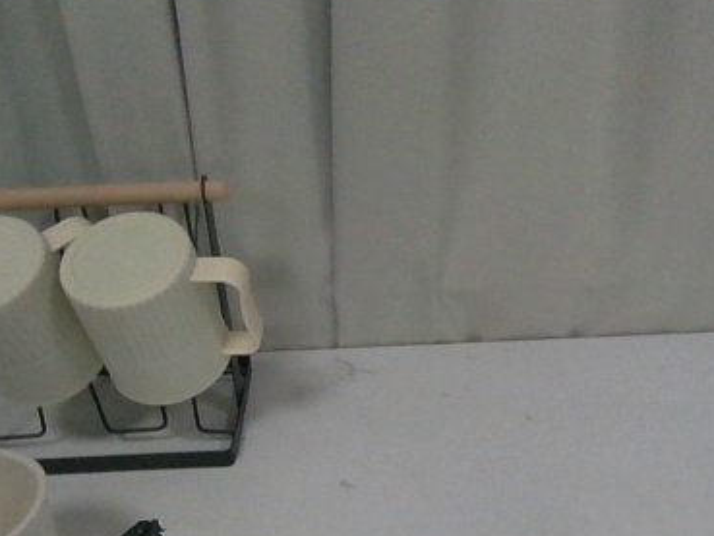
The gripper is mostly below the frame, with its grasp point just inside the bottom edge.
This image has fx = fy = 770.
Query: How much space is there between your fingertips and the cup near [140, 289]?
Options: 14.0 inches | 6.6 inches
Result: 14.0 inches
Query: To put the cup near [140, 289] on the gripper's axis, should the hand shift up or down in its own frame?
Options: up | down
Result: down
